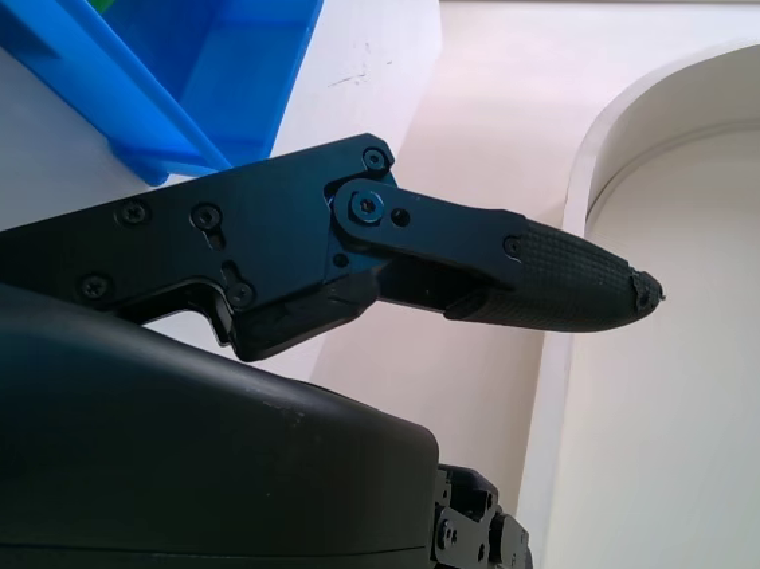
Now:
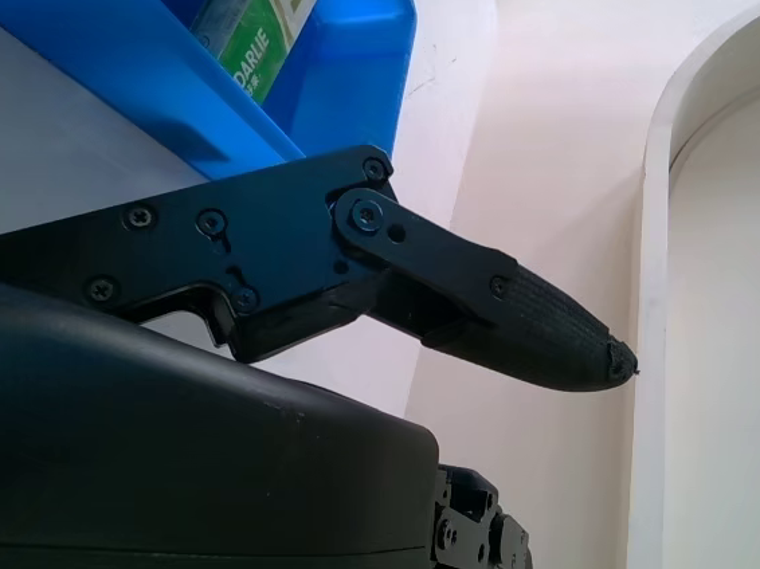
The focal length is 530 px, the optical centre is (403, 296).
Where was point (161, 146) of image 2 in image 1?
[20, 71]
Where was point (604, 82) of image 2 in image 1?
[543, 111]
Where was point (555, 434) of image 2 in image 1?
[459, 443]
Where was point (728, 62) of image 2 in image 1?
[652, 106]
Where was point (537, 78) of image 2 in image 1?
[481, 99]
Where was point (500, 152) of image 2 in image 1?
[438, 165]
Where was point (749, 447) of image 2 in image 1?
[636, 468]
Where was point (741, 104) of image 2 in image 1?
[662, 147]
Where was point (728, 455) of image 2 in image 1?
[617, 474]
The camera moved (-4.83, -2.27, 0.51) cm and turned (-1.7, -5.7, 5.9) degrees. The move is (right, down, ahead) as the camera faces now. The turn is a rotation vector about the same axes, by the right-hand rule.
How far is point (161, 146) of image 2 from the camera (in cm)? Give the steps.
In image 1: (20, 71)
Lens distortion: small
Without the rotation = (20, 71) rotated by (1.7, 5.7, -5.9) degrees = (71, 104)
Disparity in x = 71 - 161 = -90 px
Pixels from centre = 71 - 403 = -332 px
Depth = (focal length * move right - pixels from centre * move ahead) / disparity = (530 * (-4.83) - (-332) * 0.51) / (-90) = (-2559.9 - (-169.32)) / (-90) = -2390.58 / (-90) = 26.6 cm
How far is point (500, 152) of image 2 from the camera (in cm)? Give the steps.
In image 1: (438, 165)
Lens distortion: small
Without the rotation = (438, 165) rotated by (1.7, 5.7, -5.9) degrees = (477, 141)
Disparity in x = 477 - 500 = -23 px
Pixels from centre = 477 - 403 = 74 px
Depth = (focal length * move right - pixels from centre * move ahead) / disparity = (530 * (-4.83) - 74 * 0.51) / (-23) = (-2559.9 - 37.74) / (-23) = -2597.64 / (-23) = 112.9 cm
